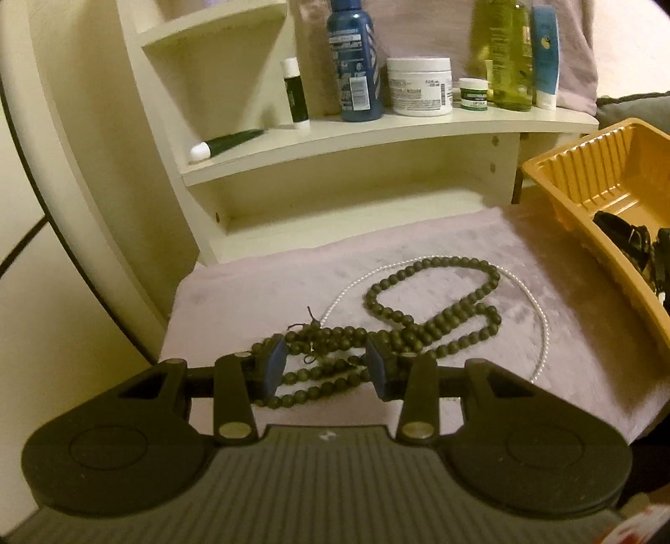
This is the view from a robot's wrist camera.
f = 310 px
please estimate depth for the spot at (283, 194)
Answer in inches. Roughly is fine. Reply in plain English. Depth: 14 in.
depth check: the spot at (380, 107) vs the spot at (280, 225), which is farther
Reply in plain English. The spot at (280, 225), it's more distant.
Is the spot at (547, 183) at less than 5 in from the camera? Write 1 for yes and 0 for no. 0
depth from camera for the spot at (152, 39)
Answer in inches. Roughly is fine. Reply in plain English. Depth: 6 in.
